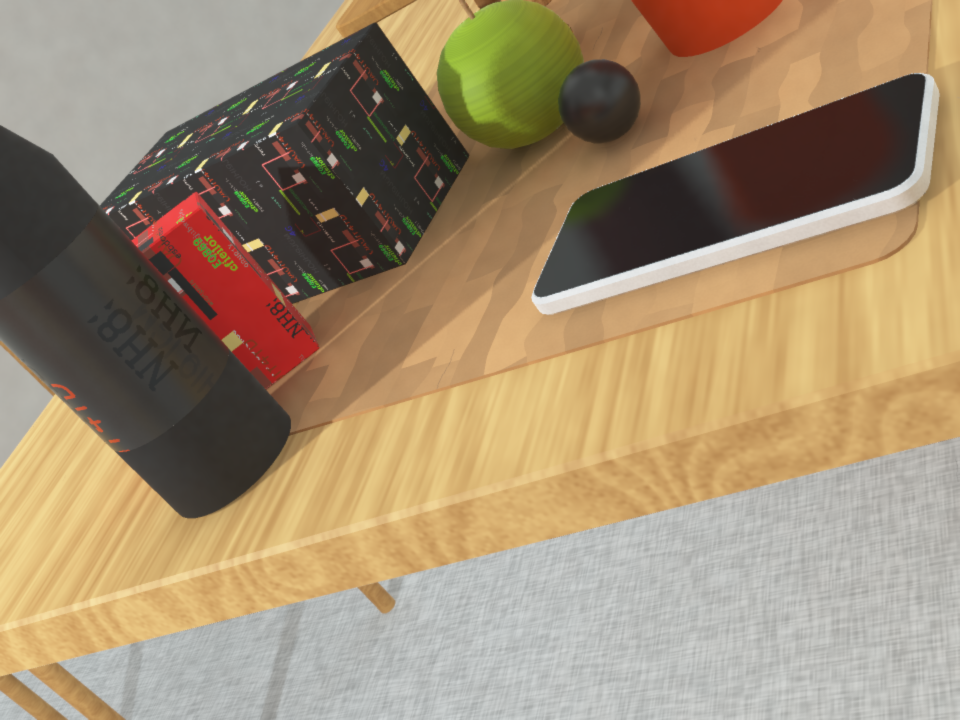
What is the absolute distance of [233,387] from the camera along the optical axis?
461 mm

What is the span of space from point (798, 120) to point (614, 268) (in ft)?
0.271

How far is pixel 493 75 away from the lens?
0.521 m

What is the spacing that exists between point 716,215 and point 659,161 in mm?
81

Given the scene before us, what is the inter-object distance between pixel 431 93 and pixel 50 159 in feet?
1.089

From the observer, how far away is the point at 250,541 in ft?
1.430

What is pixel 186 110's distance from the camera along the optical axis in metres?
3.391

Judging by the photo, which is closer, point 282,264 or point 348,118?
point 348,118

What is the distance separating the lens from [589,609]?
1.571 metres

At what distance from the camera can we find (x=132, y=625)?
1.569 ft

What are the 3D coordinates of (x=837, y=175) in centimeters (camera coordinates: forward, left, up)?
(37.2, -11.2, 5.8)

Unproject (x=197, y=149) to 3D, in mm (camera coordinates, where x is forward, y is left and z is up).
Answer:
(578, 137, 102)

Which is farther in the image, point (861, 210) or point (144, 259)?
point (144, 259)

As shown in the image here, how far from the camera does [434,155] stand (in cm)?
57.6

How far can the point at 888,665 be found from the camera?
124.7 centimetres

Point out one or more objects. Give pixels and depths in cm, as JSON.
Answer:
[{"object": "box", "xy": [309, 167], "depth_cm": 52.0}]

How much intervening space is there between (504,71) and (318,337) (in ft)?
0.473

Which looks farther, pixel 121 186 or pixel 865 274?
pixel 121 186
